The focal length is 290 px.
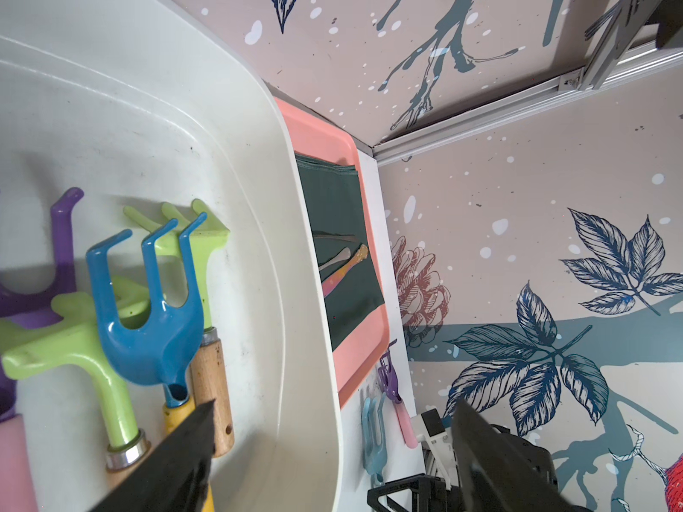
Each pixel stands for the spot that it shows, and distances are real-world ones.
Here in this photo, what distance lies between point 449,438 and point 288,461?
0.251m

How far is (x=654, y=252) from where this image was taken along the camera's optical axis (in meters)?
0.533

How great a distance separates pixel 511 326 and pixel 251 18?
0.706 m

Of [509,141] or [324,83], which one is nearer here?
[324,83]

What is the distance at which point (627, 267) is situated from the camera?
21.74 inches

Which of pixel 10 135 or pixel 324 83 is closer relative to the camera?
pixel 10 135

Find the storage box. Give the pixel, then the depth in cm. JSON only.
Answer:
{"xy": [239, 186], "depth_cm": 26.4}

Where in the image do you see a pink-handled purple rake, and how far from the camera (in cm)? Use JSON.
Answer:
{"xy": [392, 385], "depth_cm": 55.4}

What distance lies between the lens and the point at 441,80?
54.9cm

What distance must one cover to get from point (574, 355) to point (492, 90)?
21.40 inches

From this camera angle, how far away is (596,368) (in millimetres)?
589

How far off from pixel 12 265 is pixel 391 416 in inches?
22.01

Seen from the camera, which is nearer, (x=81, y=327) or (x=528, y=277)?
(x=81, y=327)

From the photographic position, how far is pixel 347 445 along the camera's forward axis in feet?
1.342

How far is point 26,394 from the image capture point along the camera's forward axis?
5.69 inches

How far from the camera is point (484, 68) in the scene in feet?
1.751

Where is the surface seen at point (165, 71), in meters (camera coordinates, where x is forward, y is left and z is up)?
(0.197, 0.124, 0.122)

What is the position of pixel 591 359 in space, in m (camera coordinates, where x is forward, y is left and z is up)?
(0.590, -0.499, -0.192)

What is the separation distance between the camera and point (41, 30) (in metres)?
0.148
